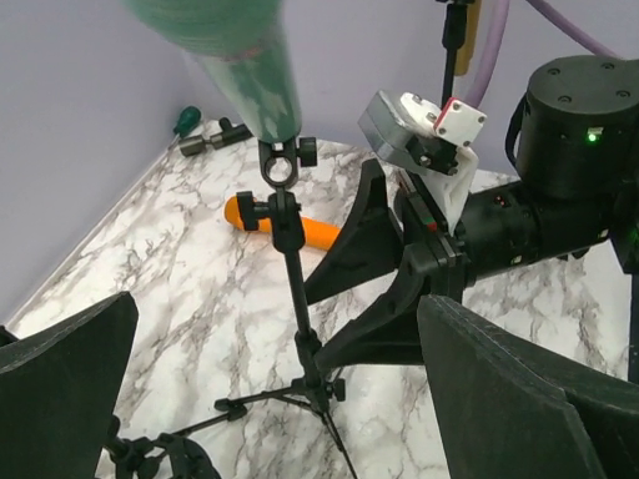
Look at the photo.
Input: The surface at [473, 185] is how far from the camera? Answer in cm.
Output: 72.5 centimeters
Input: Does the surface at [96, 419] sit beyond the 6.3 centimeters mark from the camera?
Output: yes
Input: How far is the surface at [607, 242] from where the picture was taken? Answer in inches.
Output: 24.9 inches
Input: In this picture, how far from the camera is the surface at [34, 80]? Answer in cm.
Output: 58.9 centimeters
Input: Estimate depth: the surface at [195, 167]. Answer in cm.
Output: 80.8 centimeters
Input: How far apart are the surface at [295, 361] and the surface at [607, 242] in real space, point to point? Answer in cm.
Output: 42.4 centimeters
